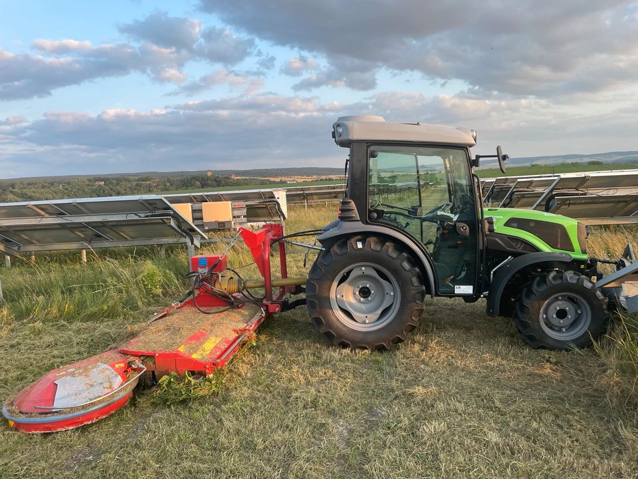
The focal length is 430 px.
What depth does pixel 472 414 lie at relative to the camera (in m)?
3.14

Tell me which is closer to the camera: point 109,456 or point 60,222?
point 109,456

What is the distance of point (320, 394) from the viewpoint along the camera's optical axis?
3504 millimetres

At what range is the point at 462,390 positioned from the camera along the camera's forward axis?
3490 millimetres

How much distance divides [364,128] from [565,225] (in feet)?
7.53

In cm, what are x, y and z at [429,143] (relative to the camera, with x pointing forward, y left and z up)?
(423, -108, 94)

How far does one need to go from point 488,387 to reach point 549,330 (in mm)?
1045

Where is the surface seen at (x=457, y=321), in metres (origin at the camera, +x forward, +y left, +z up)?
(5.12, -1.64, -0.97)

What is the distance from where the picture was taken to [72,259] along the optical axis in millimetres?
9078

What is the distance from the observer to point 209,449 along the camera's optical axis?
2.90 m

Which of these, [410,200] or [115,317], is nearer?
[410,200]

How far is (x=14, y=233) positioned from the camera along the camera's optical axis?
24.9ft

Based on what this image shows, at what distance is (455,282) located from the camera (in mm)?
4438

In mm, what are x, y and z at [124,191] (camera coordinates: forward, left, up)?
(20359, 9129, 2263)

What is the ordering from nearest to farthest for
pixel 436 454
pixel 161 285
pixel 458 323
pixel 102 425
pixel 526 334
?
pixel 436 454, pixel 102 425, pixel 526 334, pixel 458 323, pixel 161 285

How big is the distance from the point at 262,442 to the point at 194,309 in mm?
2211

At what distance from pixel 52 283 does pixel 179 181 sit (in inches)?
1142

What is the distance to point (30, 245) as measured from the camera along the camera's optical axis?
789 centimetres

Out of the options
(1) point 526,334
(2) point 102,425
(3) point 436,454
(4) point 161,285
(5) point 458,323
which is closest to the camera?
(3) point 436,454

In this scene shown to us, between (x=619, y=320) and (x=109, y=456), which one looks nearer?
(x=109, y=456)

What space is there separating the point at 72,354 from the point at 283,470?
10.2 ft

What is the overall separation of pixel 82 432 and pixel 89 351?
171 cm

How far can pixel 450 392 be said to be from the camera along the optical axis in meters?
3.45
